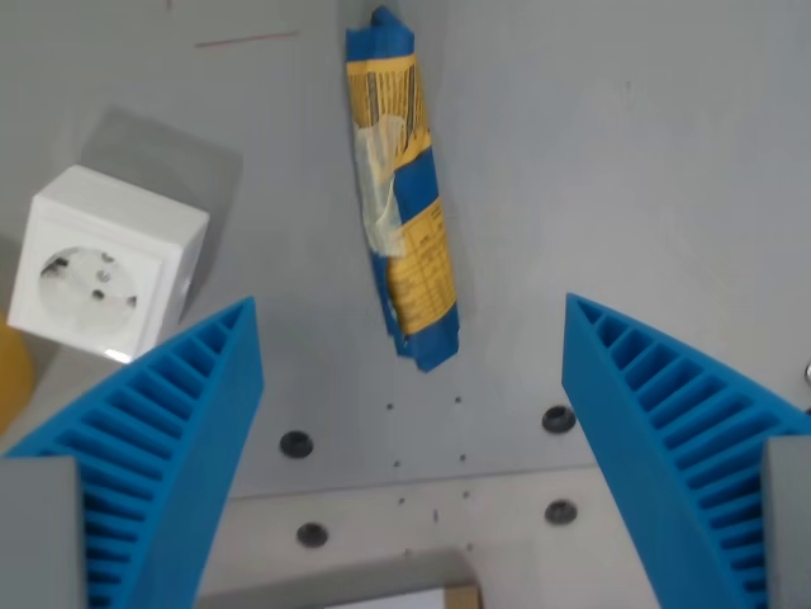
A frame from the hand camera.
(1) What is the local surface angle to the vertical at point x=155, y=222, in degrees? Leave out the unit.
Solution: 1
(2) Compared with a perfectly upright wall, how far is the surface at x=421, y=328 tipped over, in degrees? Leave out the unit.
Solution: 66
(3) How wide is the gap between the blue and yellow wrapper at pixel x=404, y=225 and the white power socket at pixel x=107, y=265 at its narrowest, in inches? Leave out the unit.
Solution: 3
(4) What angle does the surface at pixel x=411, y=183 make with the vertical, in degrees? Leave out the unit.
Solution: 42
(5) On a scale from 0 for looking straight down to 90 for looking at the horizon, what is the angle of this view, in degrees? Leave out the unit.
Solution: 24
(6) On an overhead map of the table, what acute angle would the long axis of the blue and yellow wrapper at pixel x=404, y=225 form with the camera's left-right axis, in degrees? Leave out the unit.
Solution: 81
